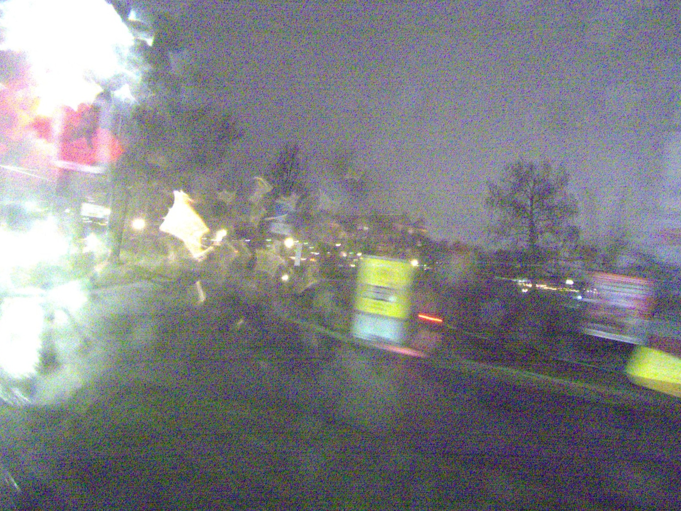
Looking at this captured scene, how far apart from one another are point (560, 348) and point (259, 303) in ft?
23.6

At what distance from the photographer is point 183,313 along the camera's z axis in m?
8.31

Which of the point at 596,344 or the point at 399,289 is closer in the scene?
the point at 399,289

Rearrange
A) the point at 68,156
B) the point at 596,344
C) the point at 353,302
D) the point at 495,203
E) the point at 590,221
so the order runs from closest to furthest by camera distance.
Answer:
1. the point at 68,156
2. the point at 596,344
3. the point at 590,221
4. the point at 353,302
5. the point at 495,203

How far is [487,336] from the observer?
10.0 m

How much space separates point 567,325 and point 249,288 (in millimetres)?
9875

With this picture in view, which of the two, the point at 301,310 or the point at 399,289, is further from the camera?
the point at 301,310

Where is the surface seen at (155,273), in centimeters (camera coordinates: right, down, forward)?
(-705, 65, 1606)

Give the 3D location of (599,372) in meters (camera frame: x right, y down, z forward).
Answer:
(4.90, 2.13, 7.85)

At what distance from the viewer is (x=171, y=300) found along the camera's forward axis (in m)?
9.66

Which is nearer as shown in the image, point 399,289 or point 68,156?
point 68,156

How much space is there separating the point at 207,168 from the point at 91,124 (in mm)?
12886

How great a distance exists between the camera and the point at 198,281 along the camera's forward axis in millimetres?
14581

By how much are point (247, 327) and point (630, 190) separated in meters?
8.50

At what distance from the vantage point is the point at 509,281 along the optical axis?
968 cm

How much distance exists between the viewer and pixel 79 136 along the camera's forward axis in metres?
5.62

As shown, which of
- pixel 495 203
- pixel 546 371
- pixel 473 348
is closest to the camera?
pixel 546 371

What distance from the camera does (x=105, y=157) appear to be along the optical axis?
19.1 feet

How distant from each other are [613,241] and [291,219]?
8.25 meters

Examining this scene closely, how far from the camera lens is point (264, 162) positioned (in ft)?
40.1

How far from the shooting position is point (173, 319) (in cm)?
758

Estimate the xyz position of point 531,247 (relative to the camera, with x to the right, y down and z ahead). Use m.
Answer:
(15.27, -0.64, 33.43)

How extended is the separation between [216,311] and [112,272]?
7485 mm
